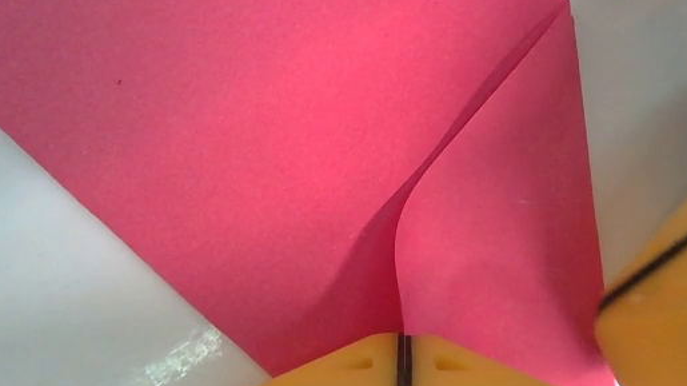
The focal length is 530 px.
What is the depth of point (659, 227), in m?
0.11
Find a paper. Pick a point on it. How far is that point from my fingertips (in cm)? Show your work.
Where the fingertips would meet: at (405, 361), depth ≈ 9.4 cm
Paper: at (280, 59), depth ≈ 10.1 cm
Ahead = object depth - fingertip depth = 10.1 - 9.4 = 0.7 cm
Right of the fingertips ≈ -2.4 cm
Down from the fingertips ≈ -5.5 cm
Straight-line distance = √(ahead² + right² + down²) = √(0.7² + (-2.4)² + (-5.5)²) = 6.0 cm
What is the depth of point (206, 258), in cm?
9.3
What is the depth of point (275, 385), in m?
0.07
